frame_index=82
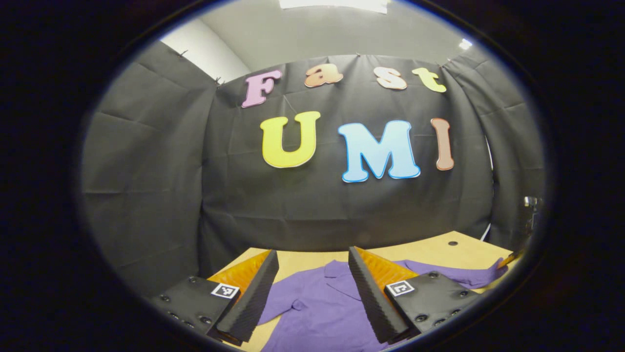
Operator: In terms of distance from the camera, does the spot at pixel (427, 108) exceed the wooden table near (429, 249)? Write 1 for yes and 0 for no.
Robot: 1
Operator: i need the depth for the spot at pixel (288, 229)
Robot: Approximately 74.9 centimetres.
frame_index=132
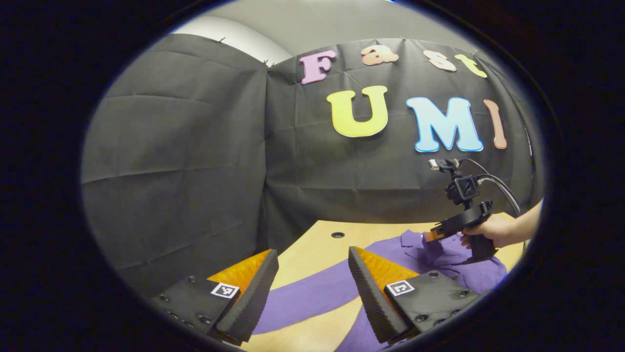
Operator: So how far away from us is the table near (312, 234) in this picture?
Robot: Approximately 61.8 centimetres.
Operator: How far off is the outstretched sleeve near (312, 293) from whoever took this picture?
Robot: Approximately 28.1 centimetres.
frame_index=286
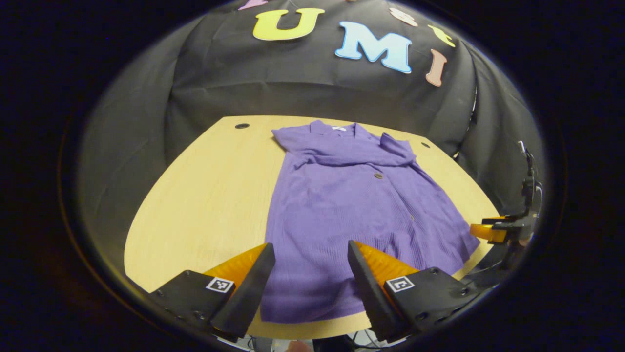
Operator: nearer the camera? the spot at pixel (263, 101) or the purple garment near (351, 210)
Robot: The purple garment near (351, 210).
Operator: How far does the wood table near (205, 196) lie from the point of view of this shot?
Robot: Approximately 26.1 centimetres.
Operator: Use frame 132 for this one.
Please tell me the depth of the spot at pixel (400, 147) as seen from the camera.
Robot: Approximately 65.8 centimetres.
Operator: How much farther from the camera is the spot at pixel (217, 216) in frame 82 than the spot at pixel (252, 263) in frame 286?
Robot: 77.3 centimetres.
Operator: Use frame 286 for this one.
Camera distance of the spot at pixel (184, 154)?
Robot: Approximately 36.2 centimetres.
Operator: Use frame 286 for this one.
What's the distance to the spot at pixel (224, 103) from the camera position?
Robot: Approximately 62.3 centimetres.
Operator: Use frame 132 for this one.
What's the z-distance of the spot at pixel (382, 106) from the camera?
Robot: Approximately 69.7 centimetres.
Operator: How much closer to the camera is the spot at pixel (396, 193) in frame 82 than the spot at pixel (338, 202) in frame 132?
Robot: 17.0 centimetres.
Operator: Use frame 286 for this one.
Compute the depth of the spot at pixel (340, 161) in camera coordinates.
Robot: Approximately 37.2 centimetres.
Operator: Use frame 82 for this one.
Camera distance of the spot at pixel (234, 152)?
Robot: Approximately 89.8 centimetres.
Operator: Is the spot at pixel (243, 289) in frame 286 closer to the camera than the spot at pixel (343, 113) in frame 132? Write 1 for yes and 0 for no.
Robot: 1
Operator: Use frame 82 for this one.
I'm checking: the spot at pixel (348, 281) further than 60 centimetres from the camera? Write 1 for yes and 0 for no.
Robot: 0
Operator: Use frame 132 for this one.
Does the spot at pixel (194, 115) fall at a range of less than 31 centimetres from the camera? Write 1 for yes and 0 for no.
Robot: 0
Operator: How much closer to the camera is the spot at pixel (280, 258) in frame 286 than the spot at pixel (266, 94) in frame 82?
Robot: 75.1 centimetres.
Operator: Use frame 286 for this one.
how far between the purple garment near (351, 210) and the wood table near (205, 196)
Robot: Approximately 29.1 centimetres.
